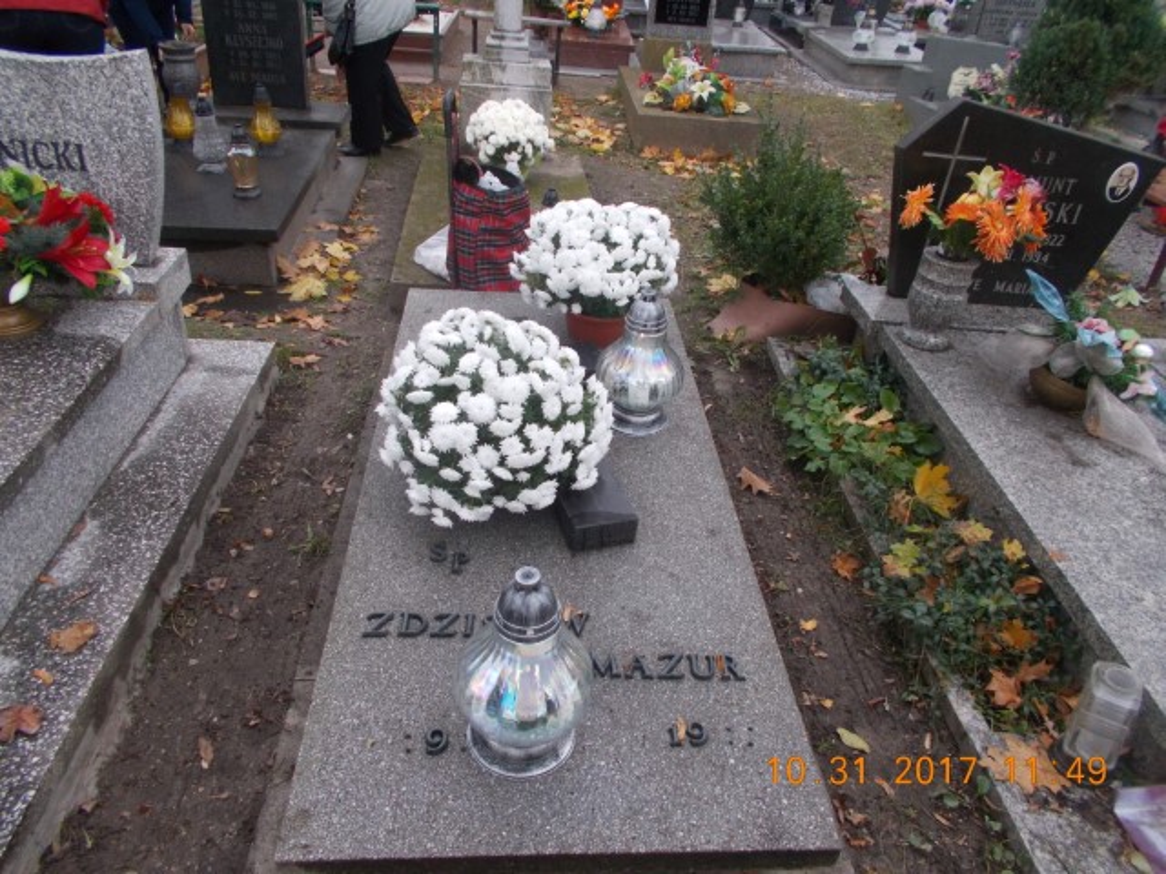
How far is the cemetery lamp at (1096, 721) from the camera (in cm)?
159.2
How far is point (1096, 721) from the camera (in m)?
1.547
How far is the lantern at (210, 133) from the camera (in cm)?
368.9
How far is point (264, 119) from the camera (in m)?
3.826
